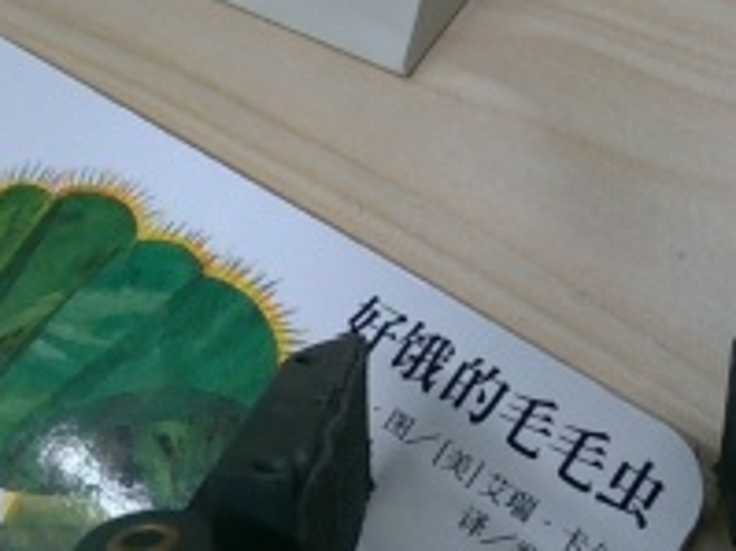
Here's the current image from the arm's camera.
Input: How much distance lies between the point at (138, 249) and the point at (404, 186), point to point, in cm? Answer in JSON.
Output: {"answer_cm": 5.2}
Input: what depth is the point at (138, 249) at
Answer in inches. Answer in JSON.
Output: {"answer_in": 6.2}
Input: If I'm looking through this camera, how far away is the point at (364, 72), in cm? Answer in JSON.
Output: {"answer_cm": 15.9}
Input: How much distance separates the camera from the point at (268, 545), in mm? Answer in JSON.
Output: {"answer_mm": 69}
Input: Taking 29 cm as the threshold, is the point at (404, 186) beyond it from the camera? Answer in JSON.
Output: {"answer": false}
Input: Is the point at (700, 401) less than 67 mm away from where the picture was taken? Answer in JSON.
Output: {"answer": false}
